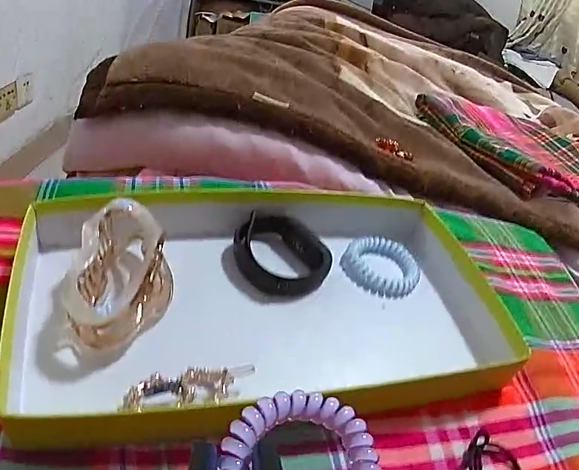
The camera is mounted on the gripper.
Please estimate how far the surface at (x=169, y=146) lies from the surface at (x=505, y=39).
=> 93.8 inches
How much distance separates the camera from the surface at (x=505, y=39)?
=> 85.2 inches
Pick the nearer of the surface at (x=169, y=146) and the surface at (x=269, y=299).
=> the surface at (x=269, y=299)
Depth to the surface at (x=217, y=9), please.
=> 85.0 inches
